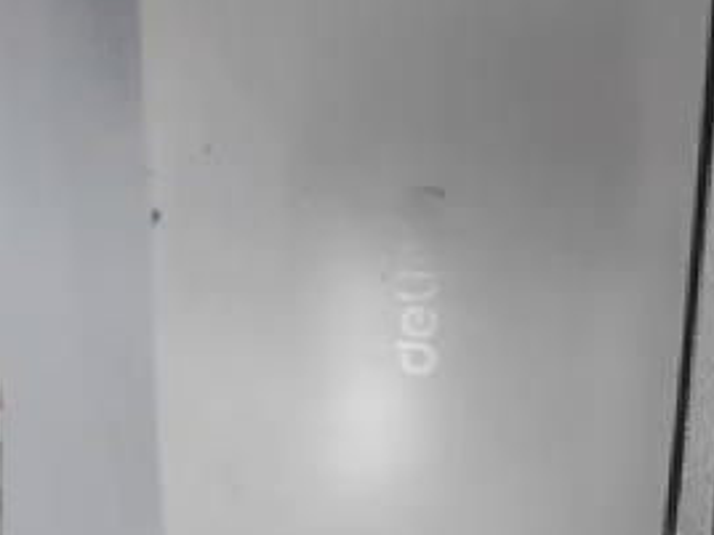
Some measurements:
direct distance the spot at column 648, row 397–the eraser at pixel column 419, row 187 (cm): 4.1
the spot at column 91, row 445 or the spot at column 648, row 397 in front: spot at column 648, row 397
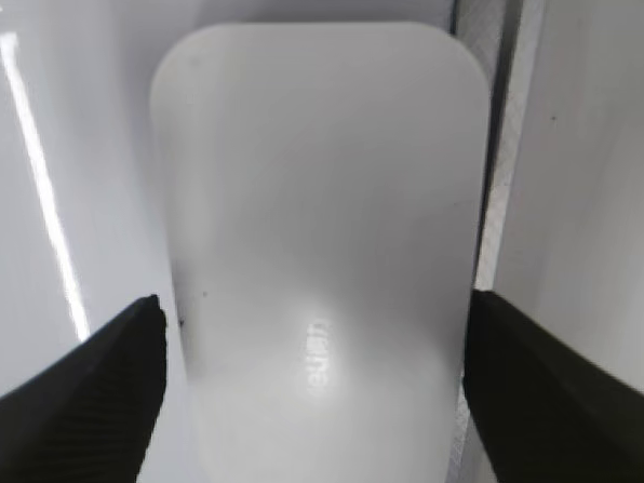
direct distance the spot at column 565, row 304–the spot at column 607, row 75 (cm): 6.9
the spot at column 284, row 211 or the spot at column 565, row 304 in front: spot at column 284, row 211
